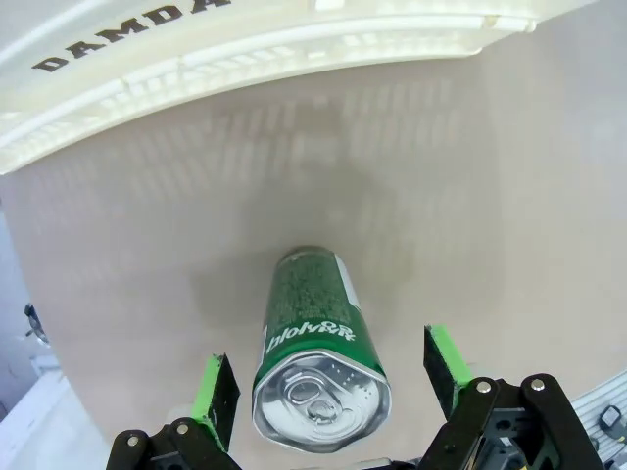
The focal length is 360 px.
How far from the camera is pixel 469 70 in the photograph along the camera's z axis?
0.22 meters

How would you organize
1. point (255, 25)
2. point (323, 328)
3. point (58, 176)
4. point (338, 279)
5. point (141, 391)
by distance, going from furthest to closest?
point (141, 391) > point (58, 176) > point (338, 279) > point (323, 328) > point (255, 25)

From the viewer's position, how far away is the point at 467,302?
267 mm

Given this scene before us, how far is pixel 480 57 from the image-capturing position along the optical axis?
21.9 cm

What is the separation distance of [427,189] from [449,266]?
6.3 centimetres

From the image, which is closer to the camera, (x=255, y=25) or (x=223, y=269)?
(x=255, y=25)

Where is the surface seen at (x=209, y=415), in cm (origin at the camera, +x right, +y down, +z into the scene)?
(-3.3, 5.4, 9.8)

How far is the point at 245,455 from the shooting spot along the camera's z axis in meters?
0.30

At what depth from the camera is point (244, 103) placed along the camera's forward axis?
223 millimetres

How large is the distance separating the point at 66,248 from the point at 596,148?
0.46 metres

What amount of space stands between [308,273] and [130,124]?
0.539 ft

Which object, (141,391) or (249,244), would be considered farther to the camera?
(141,391)

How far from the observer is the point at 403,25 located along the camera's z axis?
132mm

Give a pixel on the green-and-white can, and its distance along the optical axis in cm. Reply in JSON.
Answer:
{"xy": [312, 343], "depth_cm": 12.4}

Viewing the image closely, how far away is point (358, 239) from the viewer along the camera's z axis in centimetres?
25.0

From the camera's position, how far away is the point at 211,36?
0.360 feet

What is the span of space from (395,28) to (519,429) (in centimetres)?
16.4

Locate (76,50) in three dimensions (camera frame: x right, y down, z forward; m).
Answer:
(-0.071, -0.057, 0.079)
